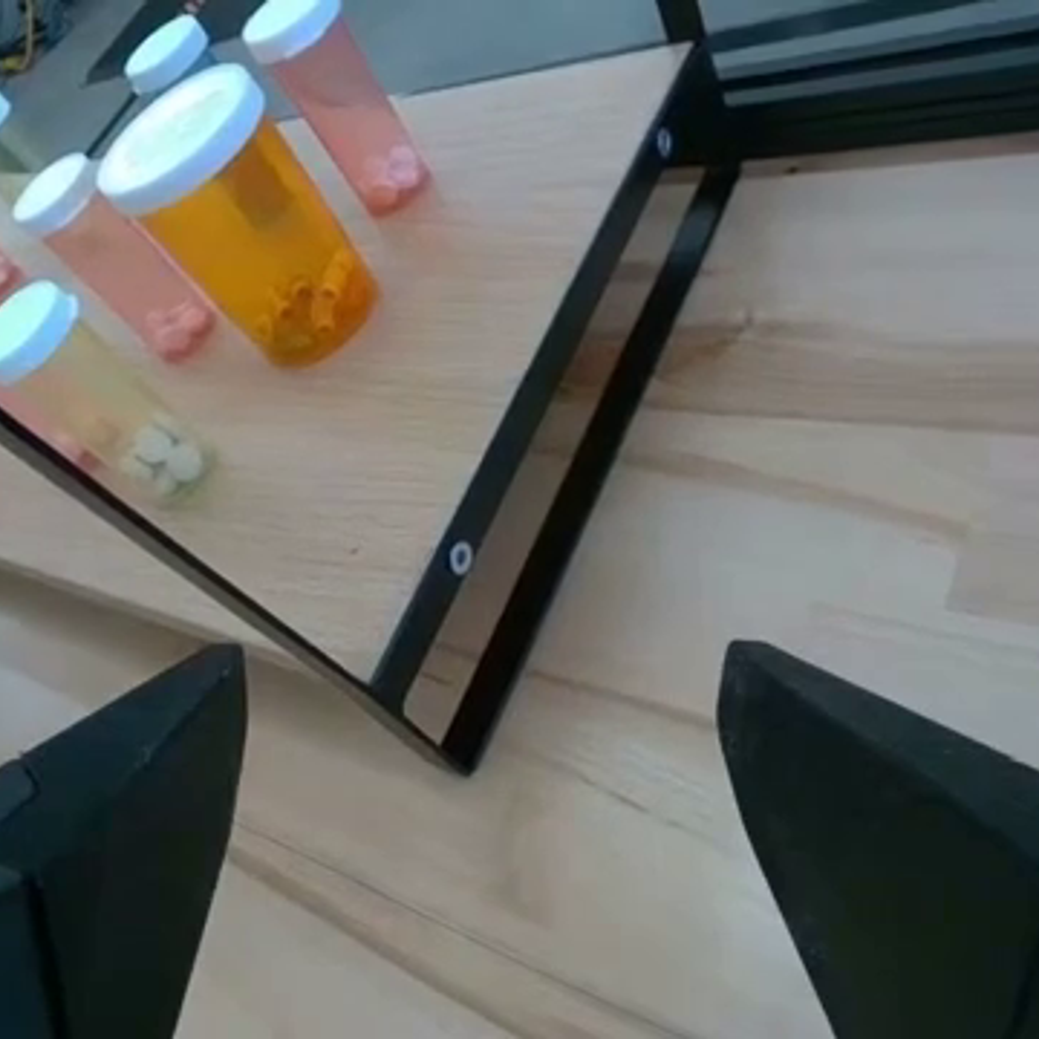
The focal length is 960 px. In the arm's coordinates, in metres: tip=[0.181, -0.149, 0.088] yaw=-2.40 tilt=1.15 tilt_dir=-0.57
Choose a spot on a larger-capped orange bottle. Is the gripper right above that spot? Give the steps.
Larger-capped orange bottle: pixel (240, 212)
Where the gripper would land: (722, 934)
Error right in the picture ≈ -0.043 m
Error up in the picture ≈ 0.125 m
Picture right, in the arm's axes = (cos(yaw), sin(yaw)) = (cos(-2.40), sin(-2.40)) = (-0.737, -0.675)
Picture up, in the arm's axes = (-sin(yaw), cos(yaw)) = (0.675, -0.737)
Move = error right · picture right + error up · picture up = -0.043 · (-0.737, -0.675) + 0.125 · (0.675, -0.737) = (0.116, -0.063) m
Goal = tip + move = (0.181, -0.149) + (0.116, -0.063) = (0.297, -0.212) m
Distance to move = √(0.116² + (-0.063)²) = 0.132 m
Lined up (within 0.02 m)? 0.132 ≥ 0.02, so no
